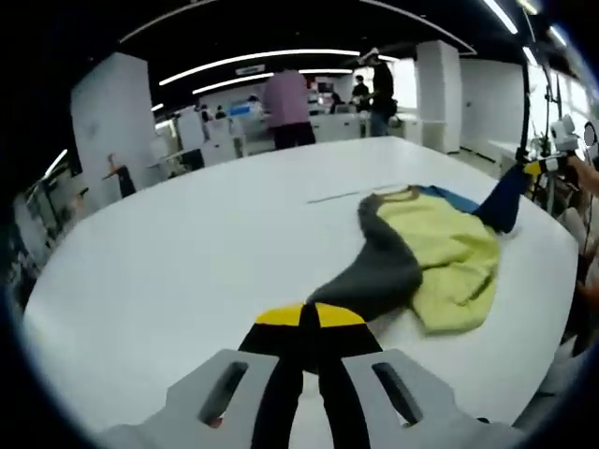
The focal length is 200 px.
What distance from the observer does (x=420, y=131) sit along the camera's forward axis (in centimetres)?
260.4

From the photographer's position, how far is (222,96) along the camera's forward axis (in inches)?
181.93

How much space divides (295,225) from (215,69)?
17.563 ft

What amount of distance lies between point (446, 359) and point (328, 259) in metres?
0.23

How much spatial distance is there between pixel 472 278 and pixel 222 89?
6447mm

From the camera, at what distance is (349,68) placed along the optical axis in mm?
4656

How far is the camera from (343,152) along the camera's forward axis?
823mm

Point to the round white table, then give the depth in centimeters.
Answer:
(187, 253), 36.8 centimeters

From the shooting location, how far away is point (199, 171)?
887 mm

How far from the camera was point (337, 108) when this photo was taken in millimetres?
3667

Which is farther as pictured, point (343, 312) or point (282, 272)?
point (282, 272)

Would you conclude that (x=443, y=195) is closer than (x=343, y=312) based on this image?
No

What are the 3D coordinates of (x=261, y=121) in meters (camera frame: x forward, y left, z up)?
(2.033, 0.530, 1.140)

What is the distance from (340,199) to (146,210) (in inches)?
28.59

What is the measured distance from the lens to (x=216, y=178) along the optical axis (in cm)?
74.2

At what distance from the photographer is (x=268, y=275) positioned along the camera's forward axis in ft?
0.99

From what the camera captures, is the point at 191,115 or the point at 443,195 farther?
the point at 191,115

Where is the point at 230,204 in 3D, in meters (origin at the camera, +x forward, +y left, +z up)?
(0.523, 0.214, 0.045)

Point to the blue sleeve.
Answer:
(502,198)
